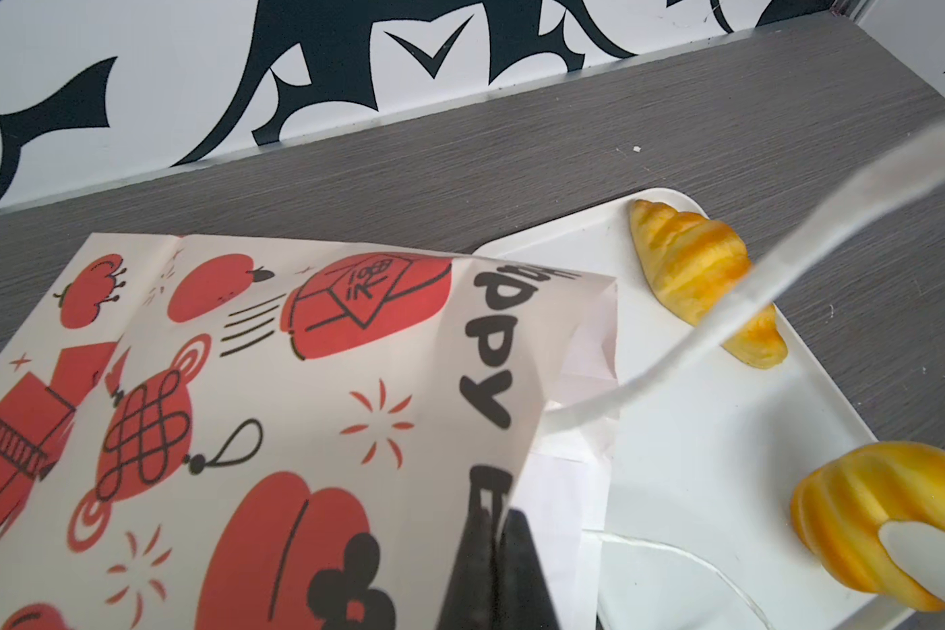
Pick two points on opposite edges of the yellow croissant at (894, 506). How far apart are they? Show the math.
True span ≈ 7.8 cm
Opposite edges: (866, 591), (915, 443)
Span in the image = √((915 − 866)² + (591 − 443)²) = 156 px
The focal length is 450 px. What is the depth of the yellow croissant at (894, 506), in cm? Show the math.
Distance from the camera = focal length × true span / span in the image = 450 × 7.8 / 156 = 22.5 cm
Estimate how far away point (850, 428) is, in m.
0.32
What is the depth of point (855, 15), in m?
0.62
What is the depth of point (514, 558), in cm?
7.7
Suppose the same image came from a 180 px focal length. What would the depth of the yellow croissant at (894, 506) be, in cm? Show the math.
Distance from the camera = focal length × true span / span in the image = 180 × 7.8 / 156 = 9.0 cm
